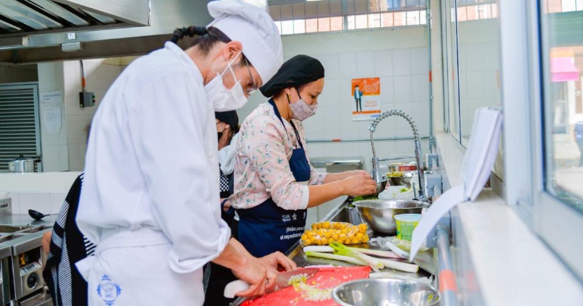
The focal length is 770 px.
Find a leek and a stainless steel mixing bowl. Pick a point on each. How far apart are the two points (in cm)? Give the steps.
Leek: at (361, 250), depth: about 249.6 cm
Stainless steel mixing bowl: at (386, 212), depth: about 273.3 cm
Difference in the image plane: about 15.0 cm
Depth difference = 273.3 - 249.6 = 23.7 cm
Straight-line distance = sqrt(difference in the image plane^2 + depth difference^2) = sqrt(15.0^2 + 23.7^2) = 28.0 cm
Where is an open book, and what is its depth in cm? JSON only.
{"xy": [468, 174], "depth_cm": 166.3}
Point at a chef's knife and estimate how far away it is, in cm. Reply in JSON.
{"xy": [278, 281], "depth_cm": 219.5}
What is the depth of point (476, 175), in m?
1.610
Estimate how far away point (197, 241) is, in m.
1.977
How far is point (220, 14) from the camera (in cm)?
220.1
